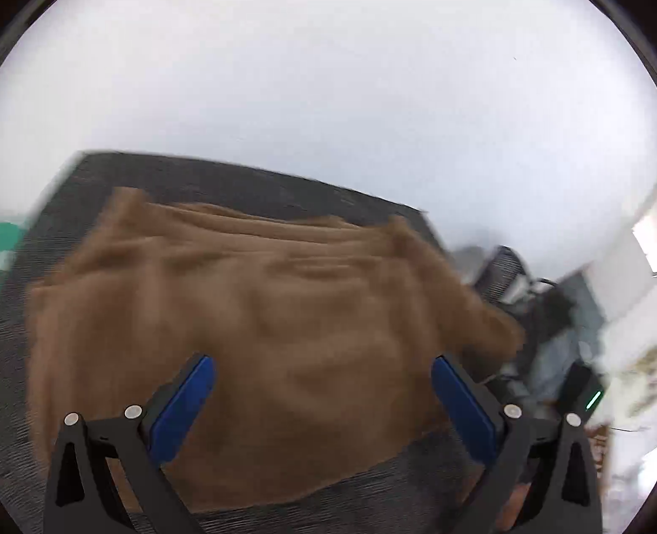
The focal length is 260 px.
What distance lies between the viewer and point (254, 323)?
179 millimetres

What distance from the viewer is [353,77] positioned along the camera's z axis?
0.971 ft

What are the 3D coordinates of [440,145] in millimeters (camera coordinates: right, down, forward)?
(210, -231, 414)

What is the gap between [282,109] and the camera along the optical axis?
0.32 metres

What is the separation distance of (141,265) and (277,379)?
130 mm

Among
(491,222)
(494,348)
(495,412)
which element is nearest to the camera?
(495,412)

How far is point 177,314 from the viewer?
152 millimetres

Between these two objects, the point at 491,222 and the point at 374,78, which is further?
the point at 491,222

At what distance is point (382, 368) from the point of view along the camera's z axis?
209 mm

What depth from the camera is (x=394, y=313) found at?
0.823 feet

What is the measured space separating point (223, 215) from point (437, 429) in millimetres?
323

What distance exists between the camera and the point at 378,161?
42.5 cm

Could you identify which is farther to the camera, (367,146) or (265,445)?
(367,146)

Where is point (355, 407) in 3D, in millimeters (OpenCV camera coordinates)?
(22, 109, 179)

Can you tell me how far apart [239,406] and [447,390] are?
0.423 feet

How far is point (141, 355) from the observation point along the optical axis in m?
0.12

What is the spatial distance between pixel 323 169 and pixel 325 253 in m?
0.20

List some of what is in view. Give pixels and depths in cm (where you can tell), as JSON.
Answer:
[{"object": "dark patterned table", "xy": [226, 183], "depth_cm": 31.4}, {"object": "brown fleece garment", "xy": [252, 314], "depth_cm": 18.3}, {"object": "green light", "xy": [593, 400]}]
